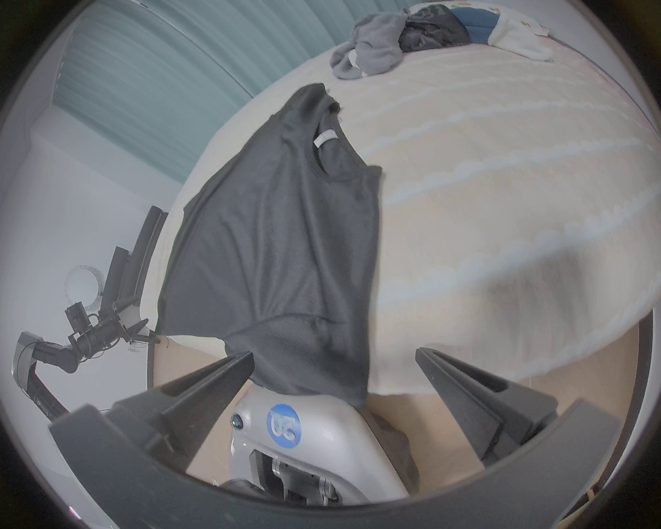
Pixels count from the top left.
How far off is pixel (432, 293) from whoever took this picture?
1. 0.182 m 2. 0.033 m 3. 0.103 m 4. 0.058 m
3.

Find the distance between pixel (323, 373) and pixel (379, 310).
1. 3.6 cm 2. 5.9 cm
2.

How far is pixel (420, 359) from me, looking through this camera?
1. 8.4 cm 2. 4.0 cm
1.

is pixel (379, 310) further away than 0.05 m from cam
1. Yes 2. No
1.

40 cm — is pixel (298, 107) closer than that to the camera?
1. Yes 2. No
1.

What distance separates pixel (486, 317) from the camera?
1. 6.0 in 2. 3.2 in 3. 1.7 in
2.

